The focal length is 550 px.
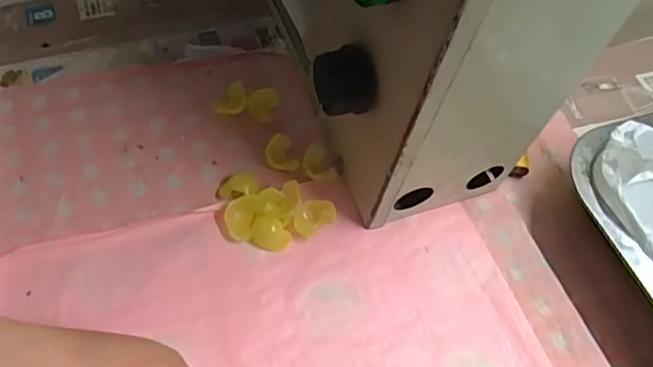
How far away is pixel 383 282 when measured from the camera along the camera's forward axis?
287mm

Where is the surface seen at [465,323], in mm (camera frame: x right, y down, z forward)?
(68, 69, 282)

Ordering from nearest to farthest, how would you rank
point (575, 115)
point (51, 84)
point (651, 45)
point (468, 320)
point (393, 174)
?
point (393, 174)
point (468, 320)
point (51, 84)
point (575, 115)
point (651, 45)

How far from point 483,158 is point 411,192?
0.126 feet

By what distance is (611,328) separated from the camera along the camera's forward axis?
0.291 m

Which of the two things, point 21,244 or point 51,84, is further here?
point 51,84

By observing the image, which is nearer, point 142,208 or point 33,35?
point 142,208

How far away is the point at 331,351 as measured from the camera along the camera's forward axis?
10.49 inches

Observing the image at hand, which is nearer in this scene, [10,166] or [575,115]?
[10,166]

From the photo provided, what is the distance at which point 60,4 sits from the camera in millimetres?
372

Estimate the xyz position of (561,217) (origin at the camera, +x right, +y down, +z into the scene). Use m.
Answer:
(0.131, 0.019, 0.320)

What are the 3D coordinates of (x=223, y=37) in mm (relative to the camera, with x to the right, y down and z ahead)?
(-71, -101, 371)

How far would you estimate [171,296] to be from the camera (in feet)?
0.889

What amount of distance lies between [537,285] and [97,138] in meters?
0.258

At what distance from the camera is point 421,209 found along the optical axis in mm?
306

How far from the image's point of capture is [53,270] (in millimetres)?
267

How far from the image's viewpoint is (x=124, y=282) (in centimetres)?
27.1

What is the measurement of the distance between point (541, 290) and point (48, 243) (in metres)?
0.256

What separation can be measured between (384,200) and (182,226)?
10.7 cm

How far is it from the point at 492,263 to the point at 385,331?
7.0cm

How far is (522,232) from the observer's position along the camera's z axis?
31.4 centimetres

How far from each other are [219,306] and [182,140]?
101 mm

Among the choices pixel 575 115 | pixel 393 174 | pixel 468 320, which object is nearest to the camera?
pixel 393 174
